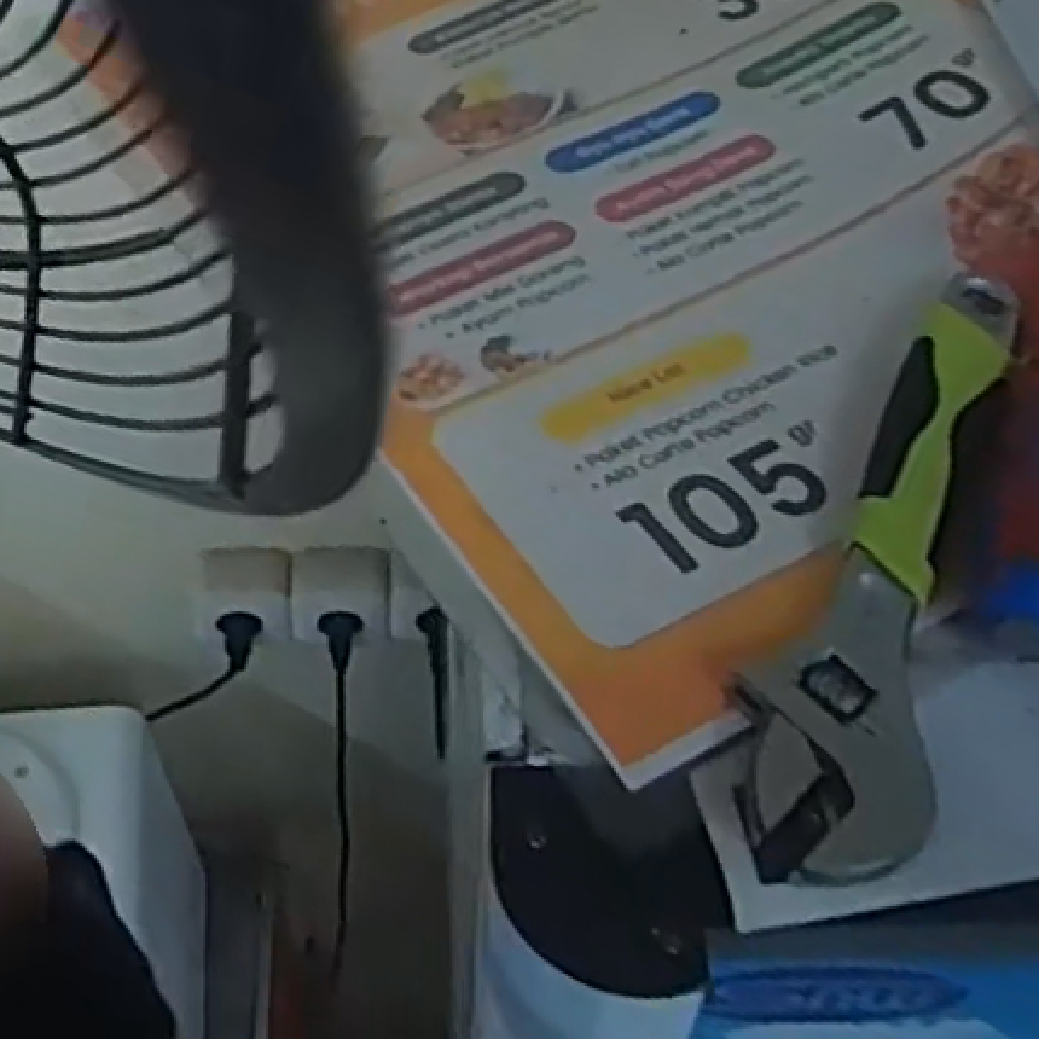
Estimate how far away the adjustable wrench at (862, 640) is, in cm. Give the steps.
Opposite edges: (955, 281), (854, 883)
True size parallel to the image plane: about 16.3 cm
Apparent size = sqrt((955 - 854)^2 + (883 - 281)^2) = 610 px
Focal length: about 1410 px
Distance from the camera = focal length * true size / apparent size = 1410 * 16.3 / 610 = 37.7 cm
